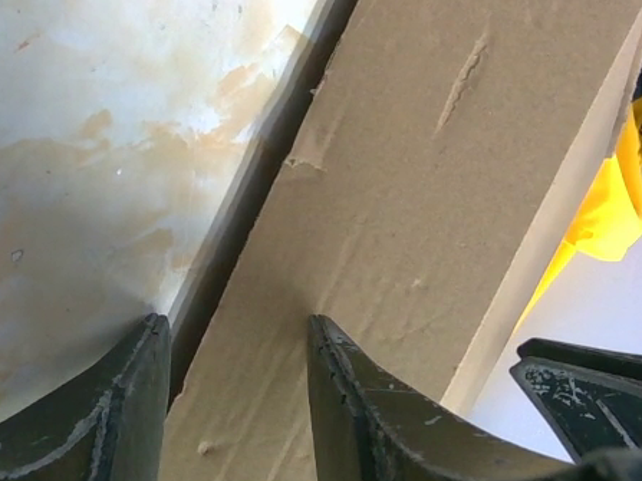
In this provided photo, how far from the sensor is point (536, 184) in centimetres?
14.8

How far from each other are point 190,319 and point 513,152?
88mm

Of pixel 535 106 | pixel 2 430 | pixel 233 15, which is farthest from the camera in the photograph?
pixel 535 106

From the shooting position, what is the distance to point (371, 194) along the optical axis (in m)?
0.152

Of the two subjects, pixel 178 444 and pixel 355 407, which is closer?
pixel 355 407

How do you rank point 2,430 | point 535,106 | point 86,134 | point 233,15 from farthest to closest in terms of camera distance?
point 535,106, point 233,15, point 86,134, point 2,430

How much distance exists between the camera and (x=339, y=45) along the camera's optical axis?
0.502 ft

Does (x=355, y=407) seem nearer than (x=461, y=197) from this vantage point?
Yes

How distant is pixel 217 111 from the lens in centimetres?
13.3

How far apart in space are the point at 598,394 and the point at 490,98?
191 millimetres

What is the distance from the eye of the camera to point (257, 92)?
14.3cm

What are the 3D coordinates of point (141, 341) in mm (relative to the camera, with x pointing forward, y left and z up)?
(120, 36, -20)

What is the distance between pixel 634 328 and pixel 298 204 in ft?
2.437

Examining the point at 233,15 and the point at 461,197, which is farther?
the point at 461,197

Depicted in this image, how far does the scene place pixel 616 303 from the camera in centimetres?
79.5

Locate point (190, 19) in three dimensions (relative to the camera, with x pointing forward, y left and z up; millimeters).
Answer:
(113, 24, 41)

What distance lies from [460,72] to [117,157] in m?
0.083

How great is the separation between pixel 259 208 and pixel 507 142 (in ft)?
0.208

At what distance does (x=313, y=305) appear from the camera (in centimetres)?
15.4

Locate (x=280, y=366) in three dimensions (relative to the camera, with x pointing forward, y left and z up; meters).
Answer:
(0.155, 0.010, -0.032)

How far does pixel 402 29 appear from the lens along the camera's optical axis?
0.151 metres

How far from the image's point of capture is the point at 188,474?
15.8 centimetres

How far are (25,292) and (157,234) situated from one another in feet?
0.113
